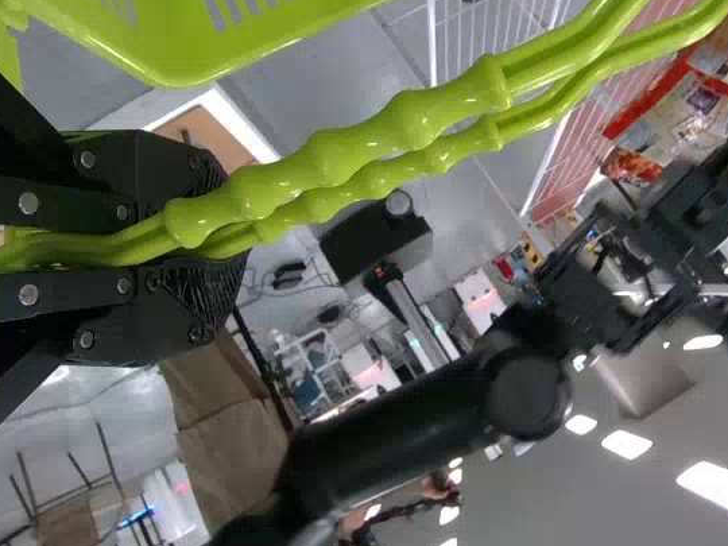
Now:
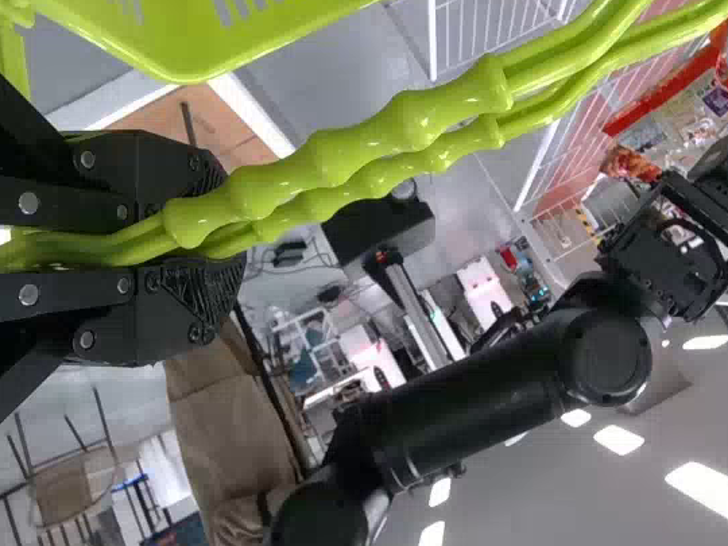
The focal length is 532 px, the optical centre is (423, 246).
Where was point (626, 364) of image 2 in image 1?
moved
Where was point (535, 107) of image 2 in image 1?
moved
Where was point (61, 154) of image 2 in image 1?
on the gripper
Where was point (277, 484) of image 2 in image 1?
hidden
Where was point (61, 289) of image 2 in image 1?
on the gripper
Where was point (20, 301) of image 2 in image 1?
on the gripper
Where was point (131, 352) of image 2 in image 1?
on the gripper
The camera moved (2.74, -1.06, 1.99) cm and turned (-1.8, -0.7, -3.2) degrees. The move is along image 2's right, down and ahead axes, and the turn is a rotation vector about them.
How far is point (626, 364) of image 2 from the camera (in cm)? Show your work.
In image 1: it moved, so can't triangulate
Estimated depth ~ 39.9 cm
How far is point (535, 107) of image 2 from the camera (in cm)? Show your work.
In image 1: it moved, so can't triangulate
Estimated depth ~ 14.8 cm
